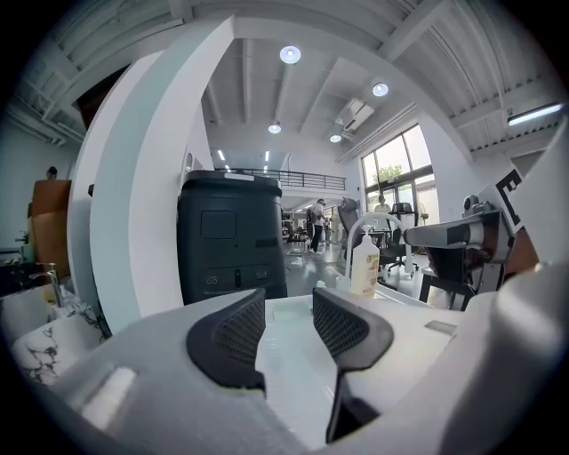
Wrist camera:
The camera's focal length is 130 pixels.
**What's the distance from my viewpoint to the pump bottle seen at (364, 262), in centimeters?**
44.8 centimeters

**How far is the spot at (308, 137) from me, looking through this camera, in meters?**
5.732 meters

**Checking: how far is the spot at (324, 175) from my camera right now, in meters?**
6.223 meters

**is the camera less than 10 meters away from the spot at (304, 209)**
yes

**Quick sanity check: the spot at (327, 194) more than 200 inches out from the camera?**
yes

